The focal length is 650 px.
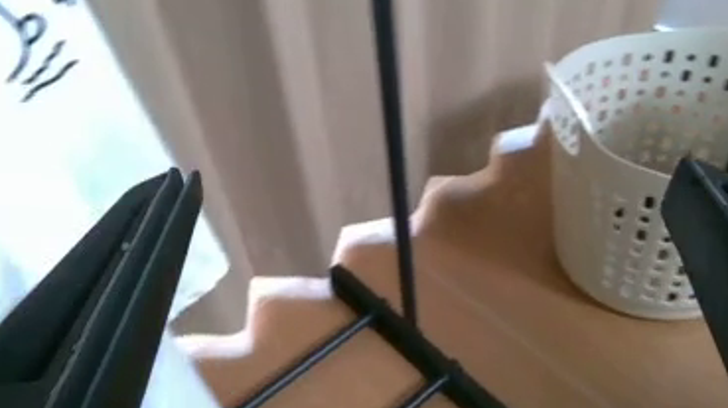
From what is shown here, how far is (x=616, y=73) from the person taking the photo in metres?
1.07

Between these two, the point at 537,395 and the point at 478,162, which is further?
the point at 478,162

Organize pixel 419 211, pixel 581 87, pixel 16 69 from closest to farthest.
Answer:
pixel 16 69, pixel 581 87, pixel 419 211

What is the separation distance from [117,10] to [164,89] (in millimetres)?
135

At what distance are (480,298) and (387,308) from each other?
16.5cm

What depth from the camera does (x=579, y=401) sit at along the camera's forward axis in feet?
3.05

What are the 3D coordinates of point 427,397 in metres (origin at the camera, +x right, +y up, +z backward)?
(0.094, -0.282, -0.938)

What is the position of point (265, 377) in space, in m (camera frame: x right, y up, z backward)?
(-0.153, -0.274, -1.022)

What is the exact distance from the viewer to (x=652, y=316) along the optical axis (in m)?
0.99

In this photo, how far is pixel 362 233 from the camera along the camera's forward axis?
122.3 cm

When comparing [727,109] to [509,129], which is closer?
[727,109]

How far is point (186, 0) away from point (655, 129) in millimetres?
826

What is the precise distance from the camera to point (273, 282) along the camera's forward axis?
1136mm

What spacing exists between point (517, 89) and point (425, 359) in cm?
60.0

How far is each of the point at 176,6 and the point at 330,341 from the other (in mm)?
549

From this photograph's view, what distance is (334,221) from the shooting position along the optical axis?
3.710 feet

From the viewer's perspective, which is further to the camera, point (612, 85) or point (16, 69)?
point (612, 85)

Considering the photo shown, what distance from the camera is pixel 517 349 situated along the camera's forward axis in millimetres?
1005

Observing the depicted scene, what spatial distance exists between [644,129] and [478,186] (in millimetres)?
329

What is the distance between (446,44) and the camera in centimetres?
108.2

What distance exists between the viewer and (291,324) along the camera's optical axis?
1.09 m

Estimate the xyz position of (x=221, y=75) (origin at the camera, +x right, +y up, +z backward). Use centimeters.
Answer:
(-18.2, 16.6, -84.6)

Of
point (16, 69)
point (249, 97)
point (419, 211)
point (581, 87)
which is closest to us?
point (16, 69)
